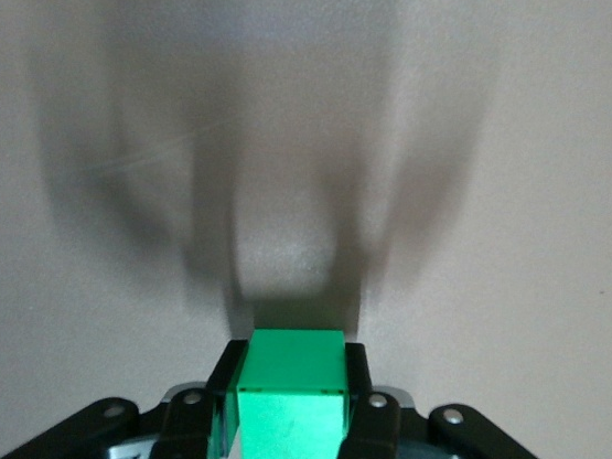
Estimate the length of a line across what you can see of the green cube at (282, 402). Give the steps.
Actual size ≈ 3.3 cm
Edge pixels: (235, 402), (349, 402)
Size in the image = 349 − 235 = 114 px
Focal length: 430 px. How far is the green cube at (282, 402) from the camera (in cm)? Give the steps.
Distance from the camera = focal length × actual size / size in the image = 430 × 3.3 / 114 = 12.4 cm
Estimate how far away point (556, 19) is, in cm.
12.6
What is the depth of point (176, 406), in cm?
11.3
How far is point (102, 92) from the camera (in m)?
0.131
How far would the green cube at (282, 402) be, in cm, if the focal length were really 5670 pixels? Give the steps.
Distance from the camera = focal length × actual size / size in the image = 5670 × 3.3 / 114 = 164.1 cm
